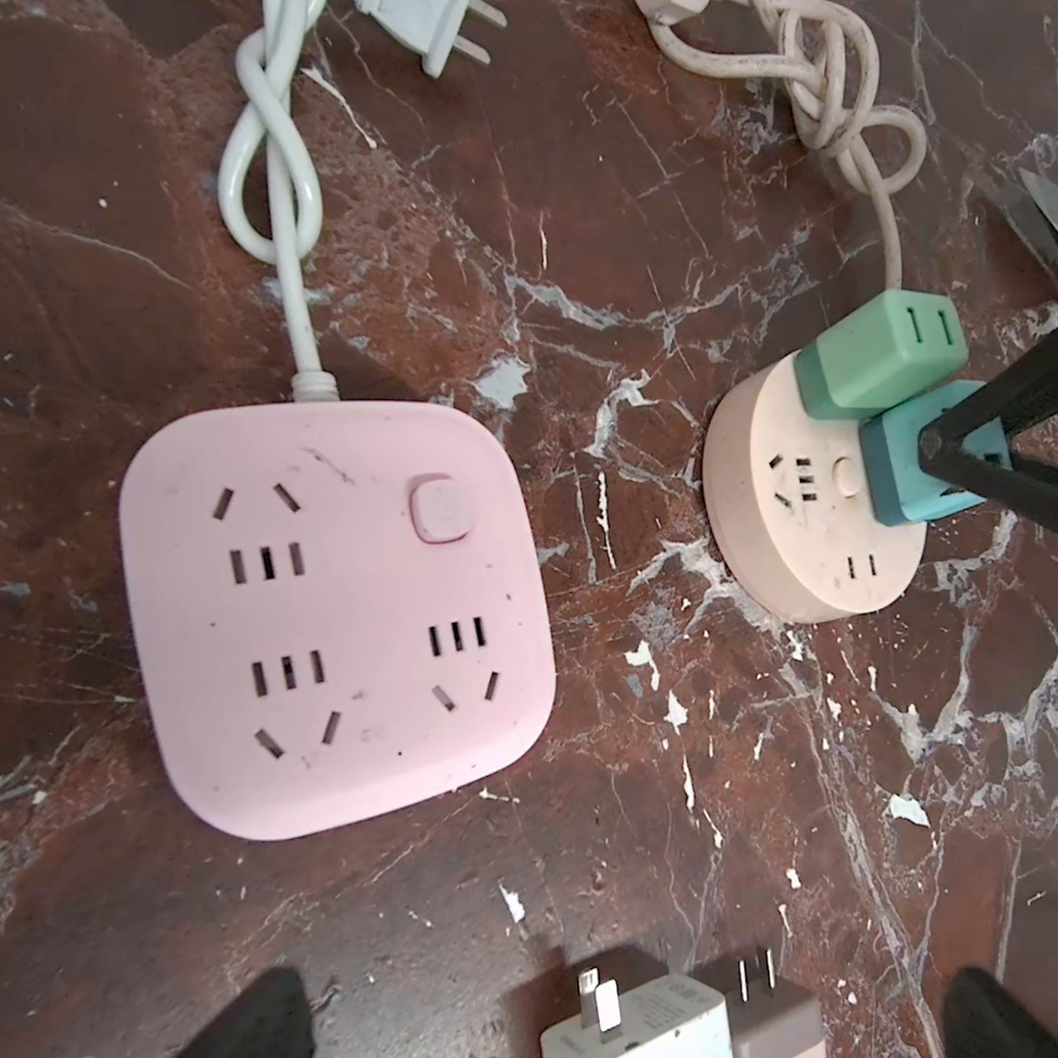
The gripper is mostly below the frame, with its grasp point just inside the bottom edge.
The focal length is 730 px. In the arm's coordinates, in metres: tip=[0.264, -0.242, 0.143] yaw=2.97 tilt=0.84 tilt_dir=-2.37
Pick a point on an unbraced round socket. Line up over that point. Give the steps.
Unbraced round socket: at (792, 547)
Going straight down, the gripper lands at: (366, 872)
Gap right in the picture ≈ 0.138 m
Gap up in the picture ≈ 0.098 m
Picture right, in the arm's axes = (cos(yaw), sin(yaw)) = (cos(2.97), sin(2.97)) = (-0.985, 0.171)
Picture up, in the arm's axes = (-sin(yaw), cos(yaw)) = (-0.171, -0.985)
Move = gap right × picture right + gap up × picture up = 0.138 × (-0.985, 0.171) + 0.098 × (-0.171, -0.985) = (-0.153, -0.073) m
New position = tip + move = (0.264, -0.242) + (-0.153, -0.073) = (0.111, -0.315) m
Distance to move = √((-0.153)² + (-0.073)²) = 0.170 m
Lined up to begin with (within 0.02 m)? 0.170 ≥ 0.02, so no
